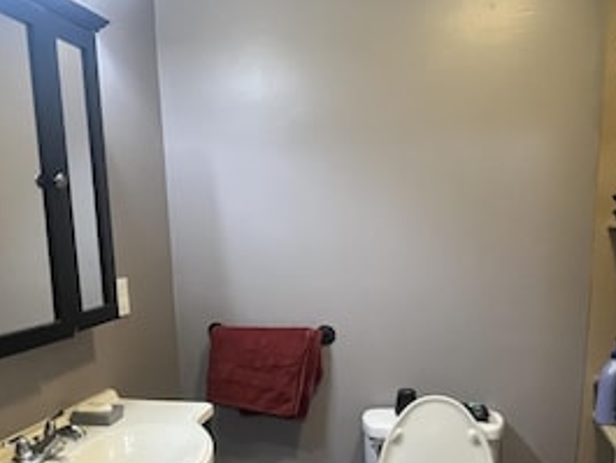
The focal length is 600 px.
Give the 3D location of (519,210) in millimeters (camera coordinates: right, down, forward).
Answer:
(683, -51, 1990)

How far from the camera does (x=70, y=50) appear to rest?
5.58 ft

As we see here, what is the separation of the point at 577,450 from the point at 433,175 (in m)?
1.05

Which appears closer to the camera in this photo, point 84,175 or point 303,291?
point 84,175

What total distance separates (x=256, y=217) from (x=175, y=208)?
30 cm

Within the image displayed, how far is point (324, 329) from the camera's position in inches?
82.8

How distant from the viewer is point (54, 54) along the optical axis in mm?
1578

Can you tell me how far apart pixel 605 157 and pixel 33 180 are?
5.37ft

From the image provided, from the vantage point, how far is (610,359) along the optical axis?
189 cm

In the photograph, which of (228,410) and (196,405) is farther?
(228,410)

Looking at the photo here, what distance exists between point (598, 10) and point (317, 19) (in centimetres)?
85

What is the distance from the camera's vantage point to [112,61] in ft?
6.48

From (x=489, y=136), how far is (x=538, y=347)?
706 mm

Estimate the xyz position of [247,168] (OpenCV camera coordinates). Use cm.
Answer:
(-21, -20, 218)

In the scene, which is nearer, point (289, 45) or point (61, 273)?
point (61, 273)

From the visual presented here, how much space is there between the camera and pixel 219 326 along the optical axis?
216cm

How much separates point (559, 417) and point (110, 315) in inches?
58.4

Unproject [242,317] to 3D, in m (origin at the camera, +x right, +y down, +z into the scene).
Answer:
(-0.24, 0.32, 2.18)

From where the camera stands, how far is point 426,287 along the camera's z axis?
6.71ft

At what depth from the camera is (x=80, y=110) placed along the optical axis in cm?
170

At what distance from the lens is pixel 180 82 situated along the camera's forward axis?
7.31ft
